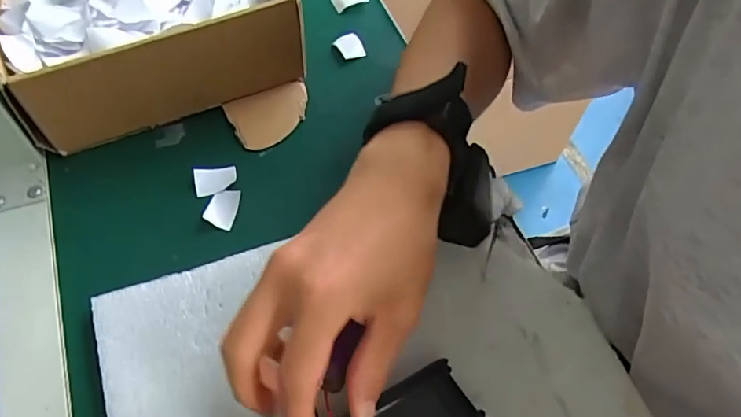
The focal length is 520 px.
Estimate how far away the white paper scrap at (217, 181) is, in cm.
36.8
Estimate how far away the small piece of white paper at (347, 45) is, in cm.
43.9
